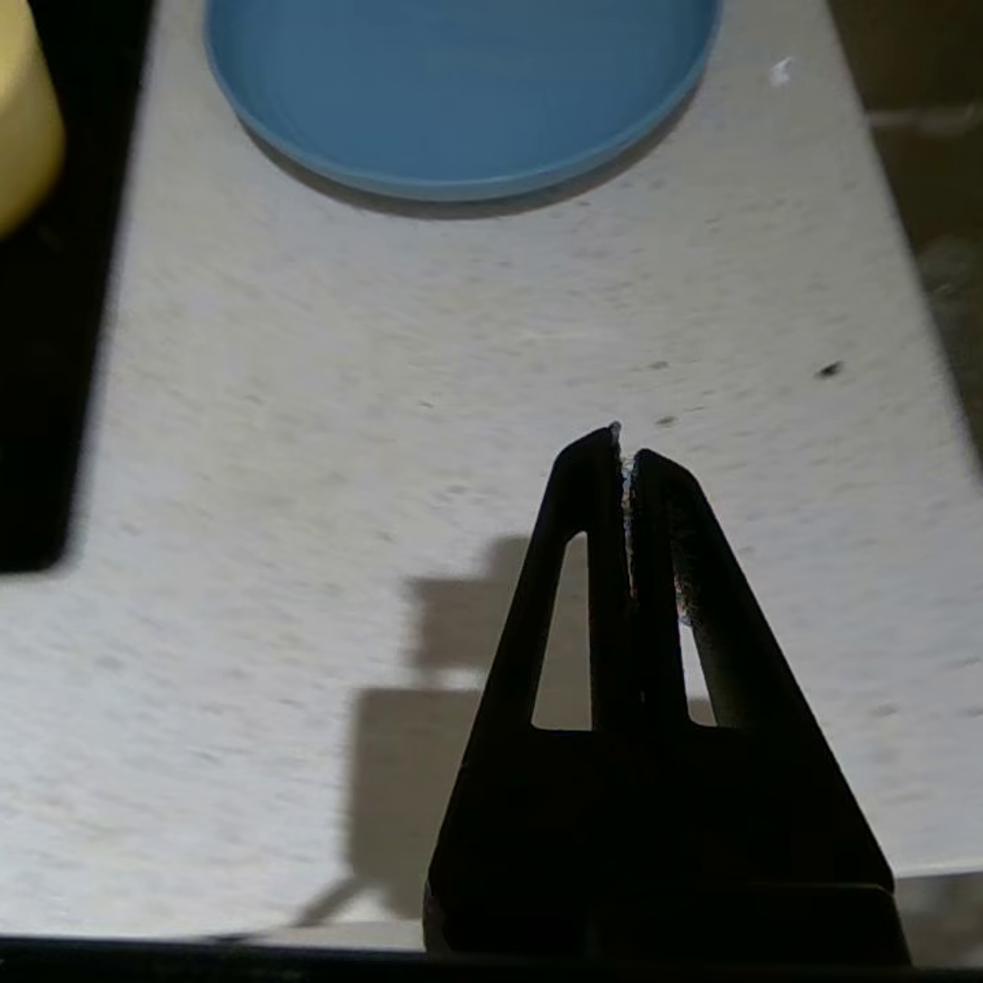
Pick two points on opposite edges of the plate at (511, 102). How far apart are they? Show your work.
Physical size: about 16.9 cm
Endpoints: (228, 102), (687, 102)
Size in the image = 687 - 228 = 459 px
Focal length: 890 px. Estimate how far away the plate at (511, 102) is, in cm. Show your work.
Distance from the camera = focal length * physical size / size in the image = 890 * 16.9 / 459 = 32.8 cm
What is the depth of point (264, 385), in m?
0.305
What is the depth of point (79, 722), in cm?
26.1
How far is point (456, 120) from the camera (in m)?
0.345
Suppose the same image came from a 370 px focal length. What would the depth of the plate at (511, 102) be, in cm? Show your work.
Distance from the camera = focal length * physical size / size in the image = 370 * 16.9 / 459 = 13.6 cm
